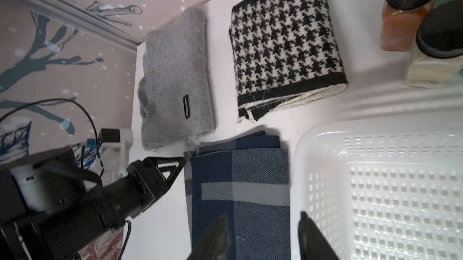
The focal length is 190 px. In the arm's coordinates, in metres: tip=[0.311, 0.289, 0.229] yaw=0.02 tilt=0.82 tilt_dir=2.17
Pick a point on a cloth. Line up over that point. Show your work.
Cloth: pixel (174, 95)
Spot straight below the gripper: (326, 188)
Offset right in the image ~ -0.329 m
Offset up in the image ~ 0.168 m
Image right, in the arm's axes = (cos(yaw), sin(yaw)) = (cos(0.02), sin(0.02)) = (1.000, 0.020)
Image up, in the arm's axes = (-sin(yaw), cos(yaw)) = (-0.020, 1.000)
Move = offset right * image right + offset up * image up = -0.329 * (1.000, 0.020) + 0.168 * (-0.020, 1.000) = (-0.332, 0.161) m
Target = tip + move = (0.311, 0.289) + (-0.332, 0.161) = (-0.021, 0.450) m
Length of the move = sqrt((-0.332)**2 + 0.161**2) = 0.369 m
Lined up to begin with (within 0.02 m)? 0.369 >= 0.02, so no
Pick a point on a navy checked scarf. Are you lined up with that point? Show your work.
Navy checked scarf: pixel (236, 172)
Spot straight below the gripper: (326, 188)
Offset right in the image ~ -0.168 m
Offset up in the image ~ 0.011 m
Image right, in the arm's axes = (cos(yaw), sin(yaw)) = (cos(0.02), sin(0.02)) = (1.000, 0.020)
Image up, in the arm's axes = (-sin(yaw), cos(yaw)) = (-0.020, 1.000)
Move = offset right * image right + offset up * image up = -0.168 * (1.000, 0.020) + 0.011 * (-0.020, 1.000) = (-0.168, 0.008) m
Target = tip + move = (0.311, 0.289) + (-0.168, 0.008) = (0.143, 0.297) m
Length of the move = sqrt((-0.168)**2 + 0.008**2) = 0.168 m
Lined up (within 0.02 m)? 0.168 >= 0.02, so no
